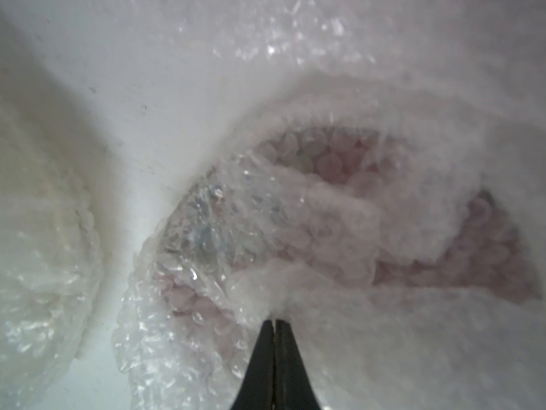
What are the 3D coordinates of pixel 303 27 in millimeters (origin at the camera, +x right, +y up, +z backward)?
(12, 62, -86)

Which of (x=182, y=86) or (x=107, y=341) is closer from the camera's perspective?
(x=182, y=86)

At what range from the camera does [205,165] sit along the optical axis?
4.14 inches

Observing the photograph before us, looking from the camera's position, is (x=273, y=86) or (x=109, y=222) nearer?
(x=273, y=86)

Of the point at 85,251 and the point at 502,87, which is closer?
the point at 502,87

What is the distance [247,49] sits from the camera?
0.303 feet

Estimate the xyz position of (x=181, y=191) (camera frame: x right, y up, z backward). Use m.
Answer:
(-0.044, 0.006, -0.109)

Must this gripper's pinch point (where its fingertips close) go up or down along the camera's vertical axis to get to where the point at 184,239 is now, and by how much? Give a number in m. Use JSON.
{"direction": "up", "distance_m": 0.036}

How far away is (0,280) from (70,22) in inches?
4.14

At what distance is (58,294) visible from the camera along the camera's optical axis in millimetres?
107

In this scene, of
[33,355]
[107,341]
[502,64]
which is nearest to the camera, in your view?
[502,64]

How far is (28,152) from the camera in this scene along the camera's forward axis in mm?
91

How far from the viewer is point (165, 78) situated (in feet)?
0.33

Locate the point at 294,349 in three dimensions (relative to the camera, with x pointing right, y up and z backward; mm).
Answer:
(7, -45, -77)

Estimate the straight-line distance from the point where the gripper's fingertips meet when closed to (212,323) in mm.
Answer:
28

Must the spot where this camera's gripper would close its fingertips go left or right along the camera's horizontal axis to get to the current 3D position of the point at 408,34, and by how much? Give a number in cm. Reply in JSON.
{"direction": "right", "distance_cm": 5.0}

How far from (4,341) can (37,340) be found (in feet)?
0.04

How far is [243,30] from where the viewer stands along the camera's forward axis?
0.299 ft

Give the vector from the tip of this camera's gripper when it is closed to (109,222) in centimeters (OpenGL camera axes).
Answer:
(-8.3, 4.2, -2.1)

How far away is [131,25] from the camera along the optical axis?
3.80 inches

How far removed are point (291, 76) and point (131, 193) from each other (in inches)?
3.55

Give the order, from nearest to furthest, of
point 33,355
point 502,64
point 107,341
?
point 502,64 < point 33,355 < point 107,341

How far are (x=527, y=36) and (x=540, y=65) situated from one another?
1.1cm

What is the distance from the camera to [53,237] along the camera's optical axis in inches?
3.87

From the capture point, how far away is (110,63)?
101 millimetres

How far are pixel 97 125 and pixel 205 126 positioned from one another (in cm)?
5.3

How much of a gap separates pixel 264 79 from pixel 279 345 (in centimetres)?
9.3
